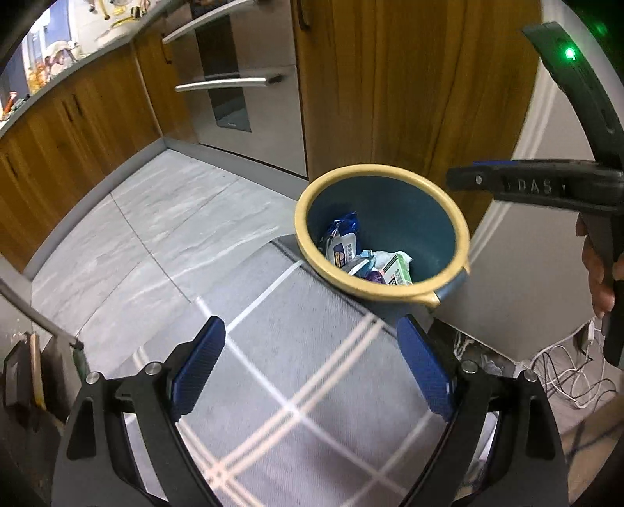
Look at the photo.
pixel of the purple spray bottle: Purple spray bottle not visible.
pixel of the green-and-white box: (397,270)
camera-nearest of the spot at pixel (335,379) and the spot at pixel (190,320): The spot at pixel (335,379).
farther from lens, the spot at pixel (450,93) or the blue wipes packet: The blue wipes packet.
